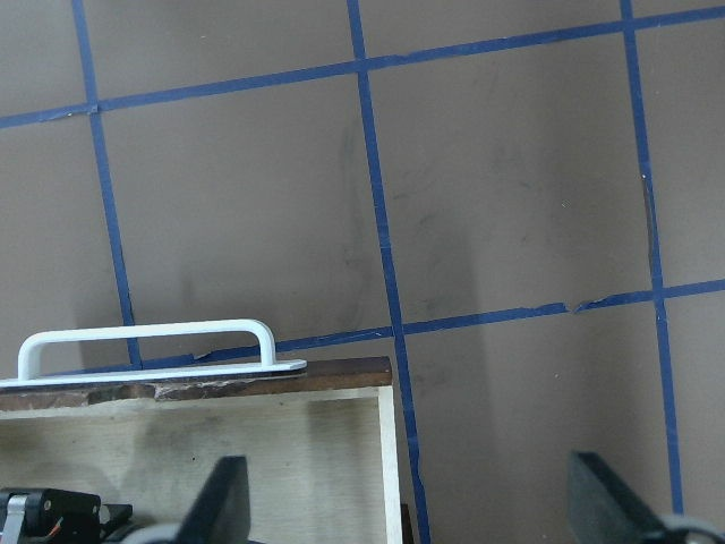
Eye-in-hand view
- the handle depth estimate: 13.5 inches
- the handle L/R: Left
